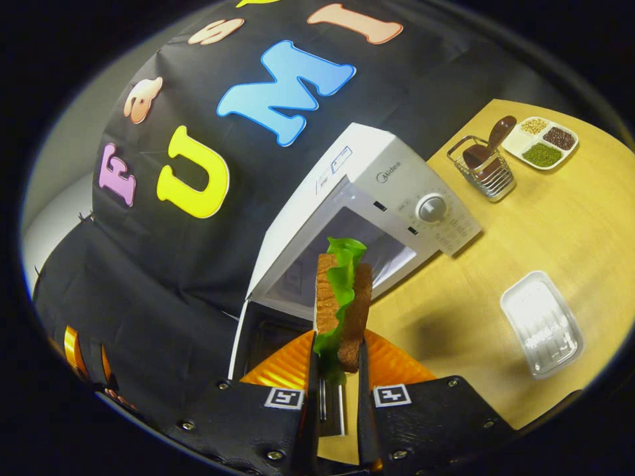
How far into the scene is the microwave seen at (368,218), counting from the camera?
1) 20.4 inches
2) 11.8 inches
2)
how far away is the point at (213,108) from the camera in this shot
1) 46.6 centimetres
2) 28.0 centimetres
1)
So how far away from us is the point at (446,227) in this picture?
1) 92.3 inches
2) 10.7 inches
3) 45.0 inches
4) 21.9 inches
2)
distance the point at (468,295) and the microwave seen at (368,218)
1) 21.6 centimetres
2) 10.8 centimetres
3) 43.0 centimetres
1)
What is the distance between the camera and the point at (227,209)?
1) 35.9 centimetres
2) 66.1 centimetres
2)
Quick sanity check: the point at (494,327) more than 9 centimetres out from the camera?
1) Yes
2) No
1)
